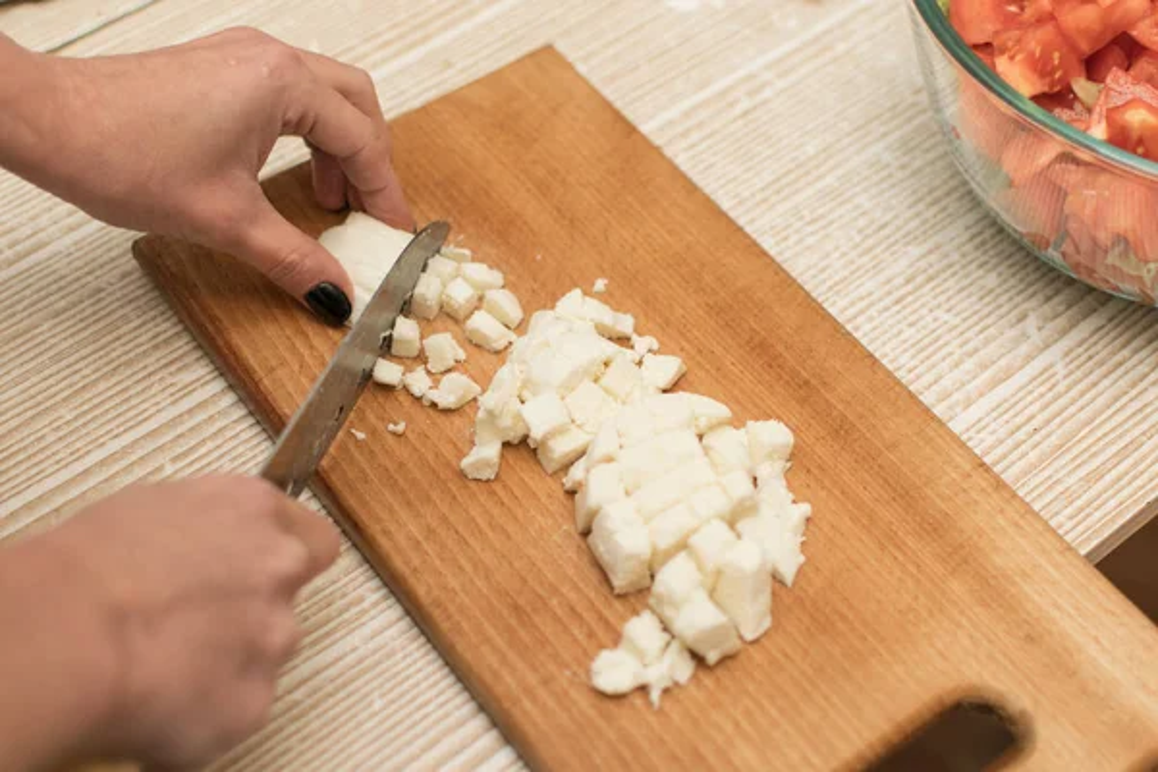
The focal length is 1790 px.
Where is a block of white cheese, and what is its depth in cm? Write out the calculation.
Location: (365, 253)
Edges: (356, 321), (367, 215)
Size in the image = sqrt((367 - 356)^2 + (321 - 215)^2) = 107 px
Physical size: about 4.1 cm
Distance from the camera = focal length * physical size / size in the image = 1790 * 4.1 / 107 = 68.6 cm
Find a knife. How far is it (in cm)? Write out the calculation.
Location: (348, 369)
Edges: (278, 487), (441, 220)
Size in the image = sqrt((441 - 278)^2 + (487 - 220)^2) = 313 px
Physical size: about 11.2 cm
Distance from the camera = focal length * physical size / size in the image = 1790 * 11.2 / 313 = 64.1 cm
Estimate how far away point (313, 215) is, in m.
0.722
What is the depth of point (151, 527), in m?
0.540
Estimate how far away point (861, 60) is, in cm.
80.5
